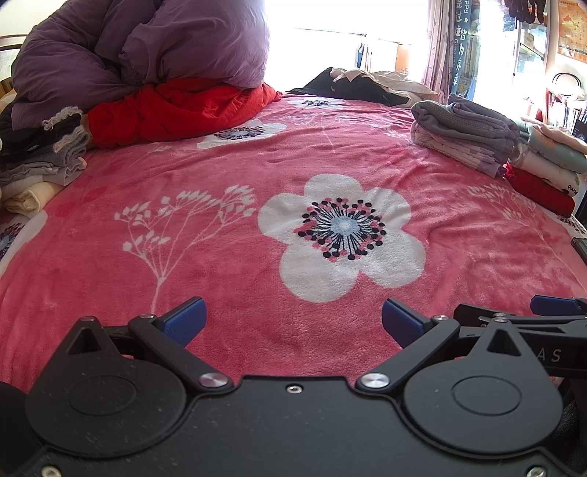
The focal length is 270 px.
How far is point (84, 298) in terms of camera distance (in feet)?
0.714

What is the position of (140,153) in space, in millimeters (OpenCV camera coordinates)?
(-327, -175, 495)

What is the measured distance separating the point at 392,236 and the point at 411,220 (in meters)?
0.049

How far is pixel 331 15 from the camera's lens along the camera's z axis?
247.5cm

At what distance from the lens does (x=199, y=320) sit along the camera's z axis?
0.129 metres

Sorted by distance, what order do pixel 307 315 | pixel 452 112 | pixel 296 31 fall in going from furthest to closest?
pixel 296 31, pixel 452 112, pixel 307 315

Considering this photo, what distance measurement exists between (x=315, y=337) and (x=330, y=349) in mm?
16

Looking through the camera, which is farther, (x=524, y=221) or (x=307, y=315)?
(x=524, y=221)

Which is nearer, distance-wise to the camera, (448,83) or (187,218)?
(187,218)

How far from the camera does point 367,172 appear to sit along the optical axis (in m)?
0.439

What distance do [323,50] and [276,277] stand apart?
3.456 m

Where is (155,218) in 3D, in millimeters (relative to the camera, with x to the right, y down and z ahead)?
(-185, -24, 330)

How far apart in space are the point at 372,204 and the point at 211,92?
49.1 centimetres

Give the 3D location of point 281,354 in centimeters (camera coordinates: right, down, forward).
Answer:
(-1.1, 9.4, 20.5)

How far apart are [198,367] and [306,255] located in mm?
232

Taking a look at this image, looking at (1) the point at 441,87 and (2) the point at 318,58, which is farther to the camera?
(2) the point at 318,58

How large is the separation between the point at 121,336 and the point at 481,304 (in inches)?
12.29

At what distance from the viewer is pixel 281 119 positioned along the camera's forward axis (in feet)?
2.304

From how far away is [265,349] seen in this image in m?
0.207

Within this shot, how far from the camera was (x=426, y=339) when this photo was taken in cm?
7.8

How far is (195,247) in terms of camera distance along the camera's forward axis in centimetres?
29.1

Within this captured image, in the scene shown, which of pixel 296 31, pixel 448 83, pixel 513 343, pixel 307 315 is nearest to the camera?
pixel 513 343

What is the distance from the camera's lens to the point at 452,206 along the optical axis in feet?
1.248
